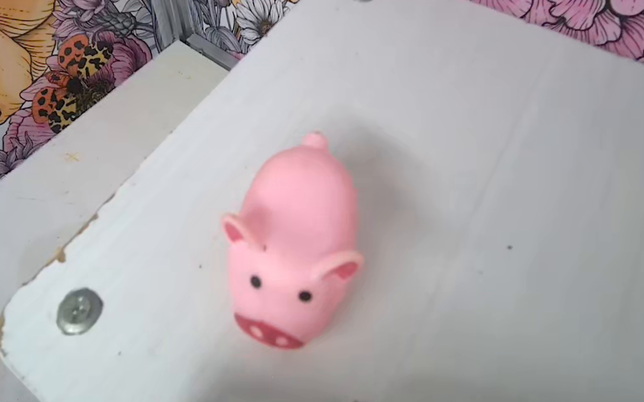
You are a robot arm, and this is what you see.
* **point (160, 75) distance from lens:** 62.7 centimeters.
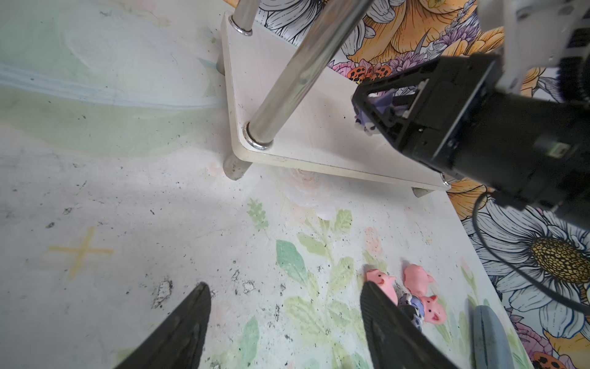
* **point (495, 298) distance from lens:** 49.9 centimeters.
